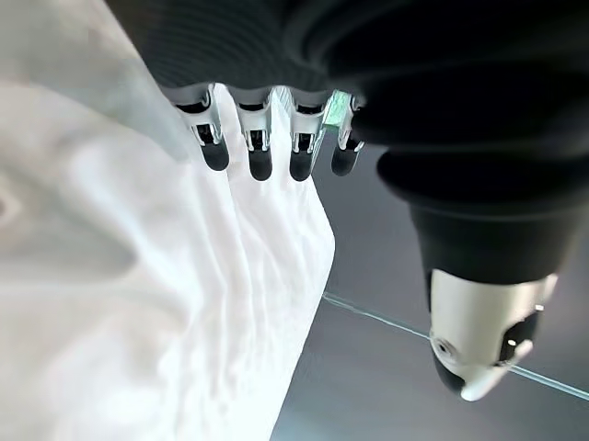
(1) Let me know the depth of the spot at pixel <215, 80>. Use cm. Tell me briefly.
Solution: The spot at pixel <215, 80> lies at roughly 8.6 cm from the camera.
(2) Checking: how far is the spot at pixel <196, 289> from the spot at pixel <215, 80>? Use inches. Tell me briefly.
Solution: Between the spot at pixel <196, 289> and the spot at pixel <215, 80>, the distance is 6.9 in.
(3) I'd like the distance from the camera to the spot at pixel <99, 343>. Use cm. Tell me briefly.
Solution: The spot at pixel <99, 343> lies at roughly 16.9 cm from the camera.
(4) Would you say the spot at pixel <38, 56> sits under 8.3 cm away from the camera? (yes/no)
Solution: no
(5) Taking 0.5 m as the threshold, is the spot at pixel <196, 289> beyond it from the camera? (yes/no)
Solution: no
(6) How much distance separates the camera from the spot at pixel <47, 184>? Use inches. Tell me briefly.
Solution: The distance from the camera to the spot at pixel <47, 184> is 5.4 in.
